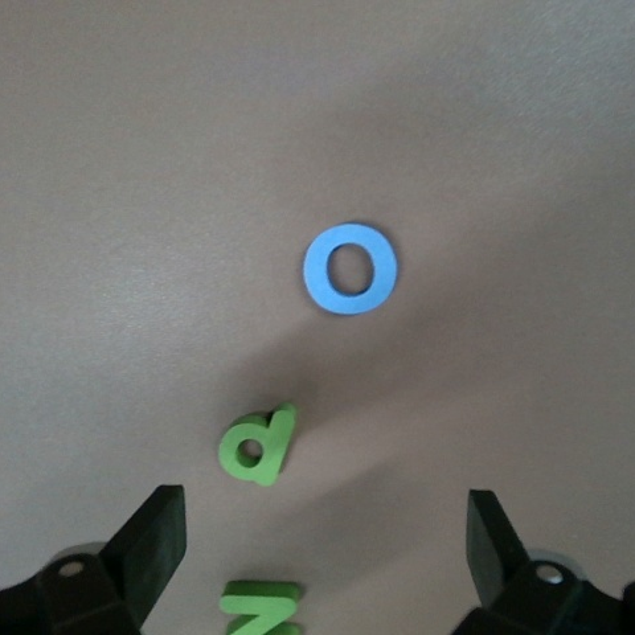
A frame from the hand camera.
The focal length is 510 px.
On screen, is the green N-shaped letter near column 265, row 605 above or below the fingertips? below
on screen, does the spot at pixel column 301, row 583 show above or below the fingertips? below
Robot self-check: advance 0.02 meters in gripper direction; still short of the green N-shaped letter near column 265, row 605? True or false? true
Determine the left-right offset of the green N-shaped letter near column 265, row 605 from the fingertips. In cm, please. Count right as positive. -2.8
